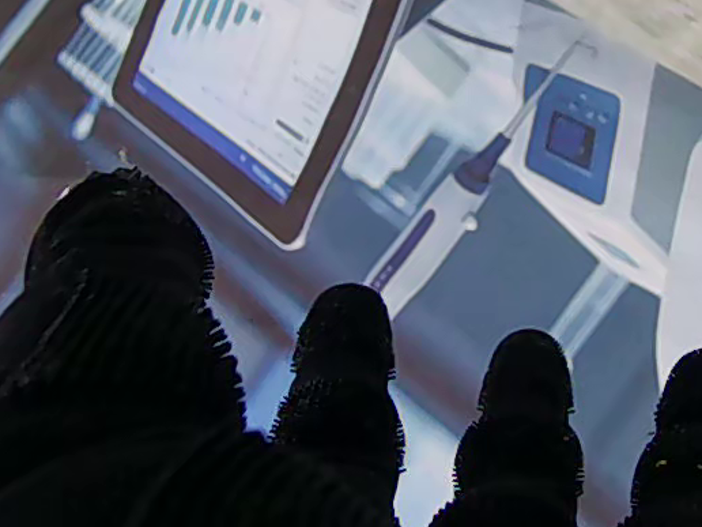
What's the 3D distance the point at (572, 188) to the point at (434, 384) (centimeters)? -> ~21.3 centimeters
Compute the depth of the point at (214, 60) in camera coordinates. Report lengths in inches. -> ~34.8 inches
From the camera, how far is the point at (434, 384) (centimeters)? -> ~66.5 centimeters
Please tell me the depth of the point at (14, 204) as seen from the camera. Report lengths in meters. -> ~1.004 meters
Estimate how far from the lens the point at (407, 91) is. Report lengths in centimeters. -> ~74.5 centimeters
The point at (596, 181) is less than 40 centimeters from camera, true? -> Nope
